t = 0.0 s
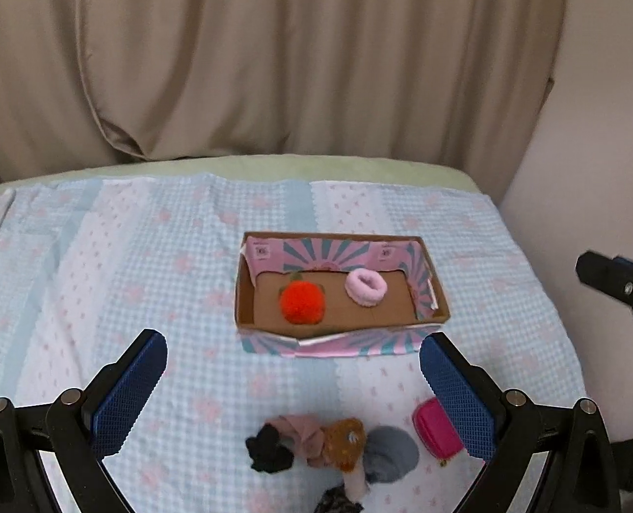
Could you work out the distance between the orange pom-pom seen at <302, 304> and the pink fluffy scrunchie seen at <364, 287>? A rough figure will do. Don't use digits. one hundred thirteen millimetres
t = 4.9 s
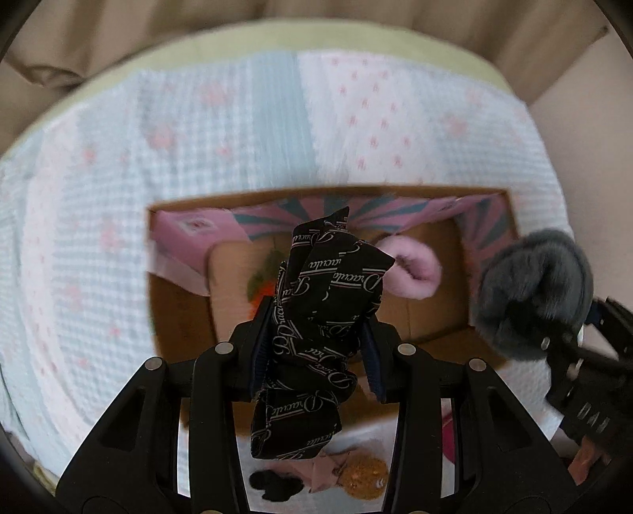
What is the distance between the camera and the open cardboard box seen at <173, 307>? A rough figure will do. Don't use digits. one hundred sixty millimetres
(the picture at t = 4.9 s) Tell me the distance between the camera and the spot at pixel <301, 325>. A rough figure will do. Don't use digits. eighty-nine millimetres
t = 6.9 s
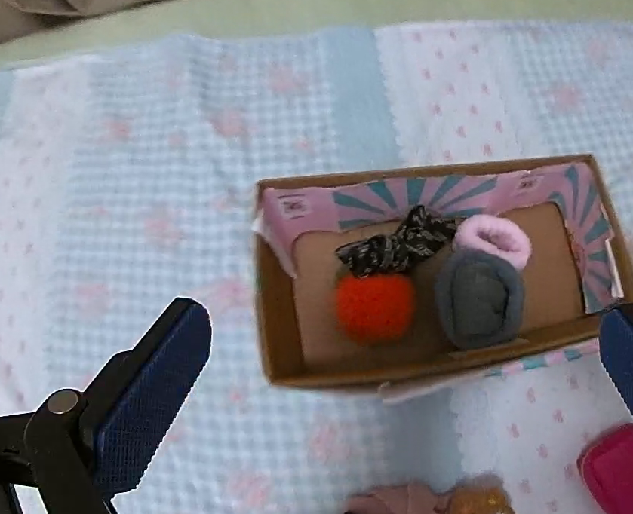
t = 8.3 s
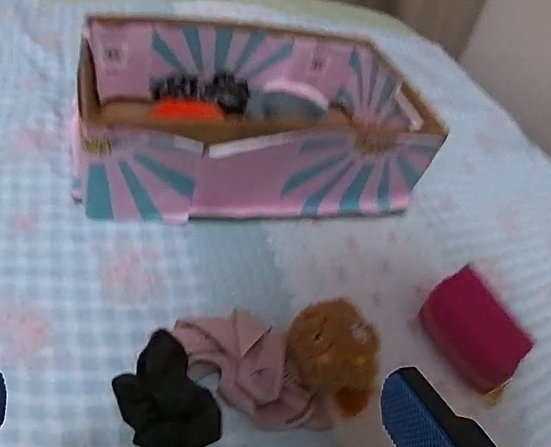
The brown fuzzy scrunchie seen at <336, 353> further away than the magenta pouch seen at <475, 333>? no
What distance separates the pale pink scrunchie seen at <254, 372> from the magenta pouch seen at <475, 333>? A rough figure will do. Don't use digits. one hundred eighty-seven millimetres
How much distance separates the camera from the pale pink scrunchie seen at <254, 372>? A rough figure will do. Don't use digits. two hundred seventy-one millimetres
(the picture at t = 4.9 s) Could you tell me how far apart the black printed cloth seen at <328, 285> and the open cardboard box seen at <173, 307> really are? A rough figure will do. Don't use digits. one hundred thirty-nine millimetres
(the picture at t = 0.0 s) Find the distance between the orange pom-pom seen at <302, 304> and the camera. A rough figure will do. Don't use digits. four hundred seventy-three millimetres
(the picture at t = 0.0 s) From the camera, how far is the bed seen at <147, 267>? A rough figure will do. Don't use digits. five hundred thirty-three millimetres
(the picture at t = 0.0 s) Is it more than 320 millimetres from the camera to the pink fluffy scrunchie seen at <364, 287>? yes
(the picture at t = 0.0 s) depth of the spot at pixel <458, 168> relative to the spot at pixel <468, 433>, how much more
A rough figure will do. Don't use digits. eight hundred ninety-five millimetres
